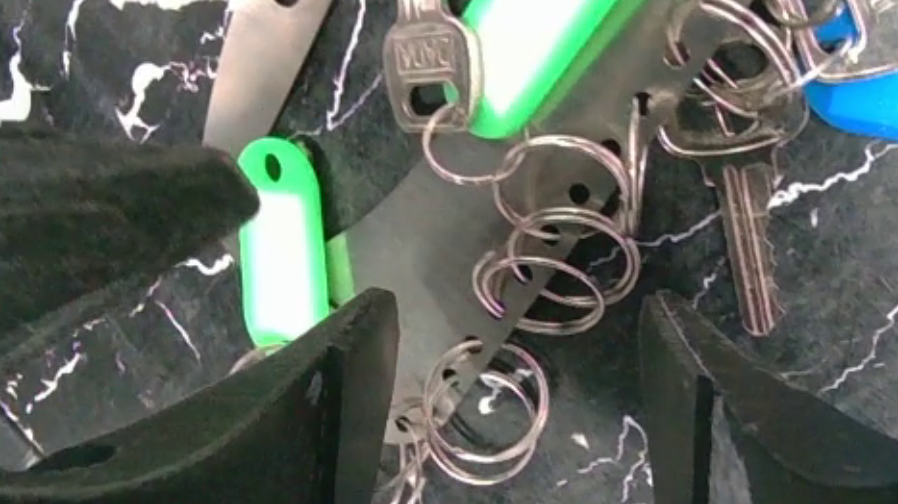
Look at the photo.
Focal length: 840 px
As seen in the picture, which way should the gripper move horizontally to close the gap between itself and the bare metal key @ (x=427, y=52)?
left

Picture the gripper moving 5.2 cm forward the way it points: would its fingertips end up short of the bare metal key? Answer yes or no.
no

